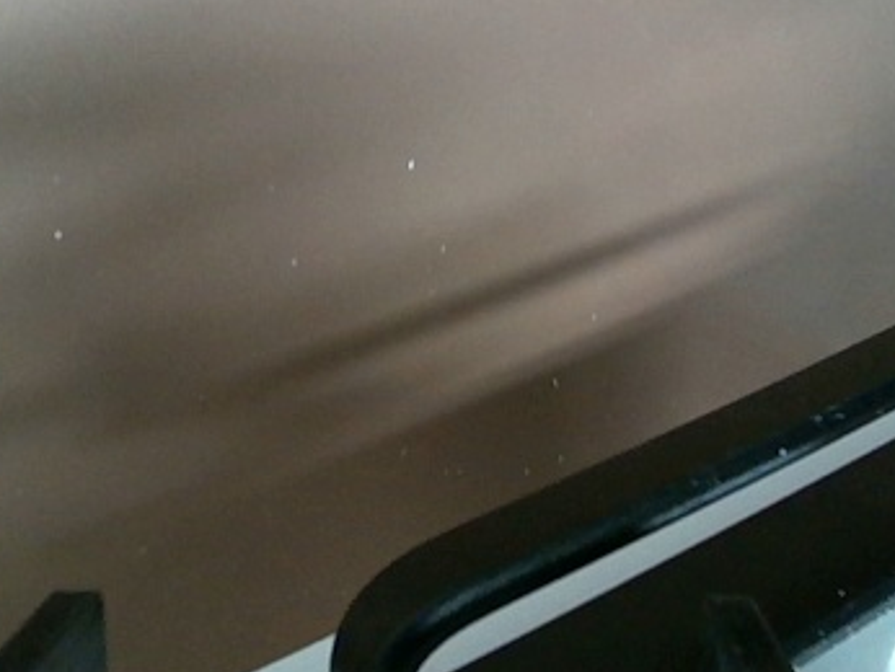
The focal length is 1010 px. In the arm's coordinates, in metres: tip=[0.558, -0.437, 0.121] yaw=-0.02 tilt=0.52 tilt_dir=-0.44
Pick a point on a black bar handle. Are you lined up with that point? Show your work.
Black bar handle: at (500, 556)
Spot straight below the gripper: (212, 351)
Error right in the image ≈ 0.010 m
Error up in the image ≈ 0.018 m (measured in the arm's xy plane; from this camera angle, the point appears below the landing spot)
Image right, in the arm's axes = (cos(yaw), sin(yaw)) = (cos(-0.02), sin(-0.02)) = (1.000, -0.020)
Image up, in the arm's axes = (-sin(yaw), cos(yaw)) = (0.020, 1.000)
Move = error right × image right + error up × image up = 0.010 × (1.000, -0.020) + 0.018 × (0.020, 1.000) = (0.010, 0.018) m
New position = tip + move = (0.558, -0.437) + (0.010, 0.018) = (0.568, -0.419) m
Length of the move = √(0.010² + 0.018²) = 0.021 m
Lined up (within 0.02 m)? 0.021 ≥ 0.02, so no
